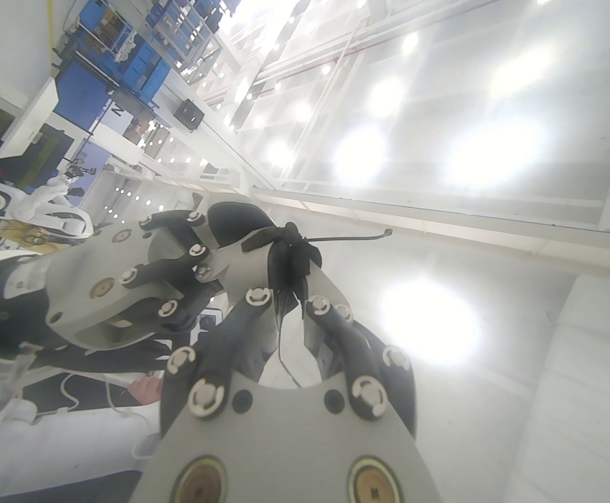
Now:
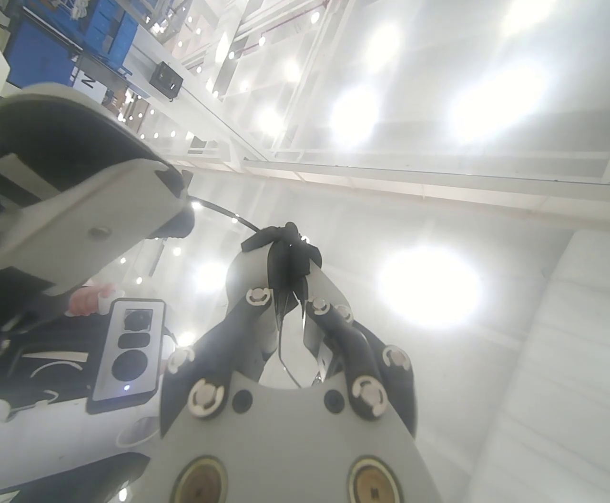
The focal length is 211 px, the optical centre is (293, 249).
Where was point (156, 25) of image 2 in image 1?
[186, 69]
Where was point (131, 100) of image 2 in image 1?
[154, 128]
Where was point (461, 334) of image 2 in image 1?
[466, 376]
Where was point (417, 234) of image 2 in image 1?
[419, 268]
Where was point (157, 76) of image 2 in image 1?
[181, 111]
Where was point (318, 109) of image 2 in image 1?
[325, 146]
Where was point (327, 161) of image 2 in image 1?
[331, 193]
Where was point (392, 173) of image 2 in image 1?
[394, 208]
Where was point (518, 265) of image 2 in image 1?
[522, 305]
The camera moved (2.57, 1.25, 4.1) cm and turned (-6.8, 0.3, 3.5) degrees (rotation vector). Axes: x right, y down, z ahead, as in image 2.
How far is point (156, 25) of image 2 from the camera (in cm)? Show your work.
Same point in image 1: (186, 69)
Lens distortion: small
Without the rotation = (186, 69) rotated by (6.8, -0.3, -3.5) degrees = (159, 28)
Shift in x = 159 - 156 = 3 px, too small to triangulate
Estimated depth ≈ 374.5 cm
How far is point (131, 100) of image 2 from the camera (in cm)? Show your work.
Same point in image 1: (154, 128)
Lens distortion: small
Without the rotation = (154, 128) rotated by (6.8, -0.3, -3.5) degrees = (133, 101)
Shift in x = 133 - 131 = 2 px, too small to triangulate
Estimated depth ≈ 495.5 cm
